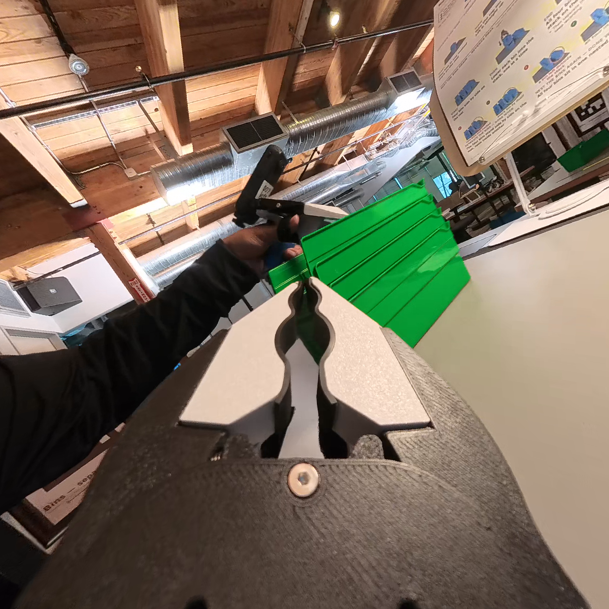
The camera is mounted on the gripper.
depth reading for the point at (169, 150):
3.02m
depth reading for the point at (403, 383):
0.08m
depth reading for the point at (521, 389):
0.17m
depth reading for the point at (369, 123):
3.94m
